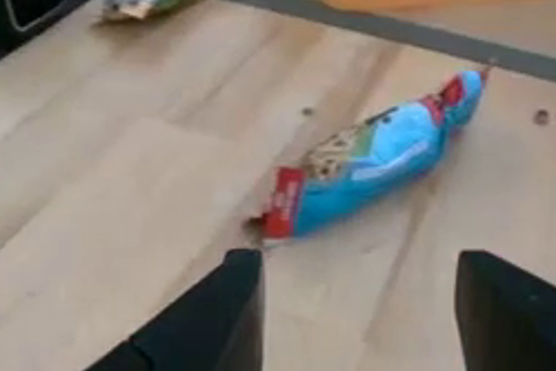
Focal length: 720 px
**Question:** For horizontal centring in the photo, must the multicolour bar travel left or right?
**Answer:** Left

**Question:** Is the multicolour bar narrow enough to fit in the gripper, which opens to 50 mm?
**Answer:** Yes

